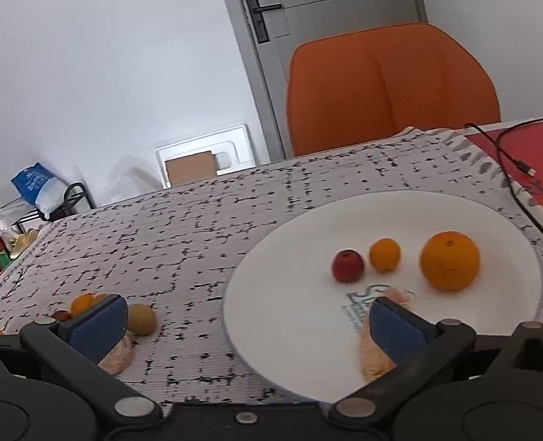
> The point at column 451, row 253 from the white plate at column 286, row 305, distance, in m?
It comes to 0.119 m.
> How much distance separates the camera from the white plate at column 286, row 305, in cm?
Depth: 26.3 cm.
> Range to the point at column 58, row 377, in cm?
Its depth is about 6.2 cm.
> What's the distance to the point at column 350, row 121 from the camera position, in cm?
The point at column 350, row 121 sits about 74.0 cm away.
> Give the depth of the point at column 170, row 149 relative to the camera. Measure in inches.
I'd say 70.2 in.
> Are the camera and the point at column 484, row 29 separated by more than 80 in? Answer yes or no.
no
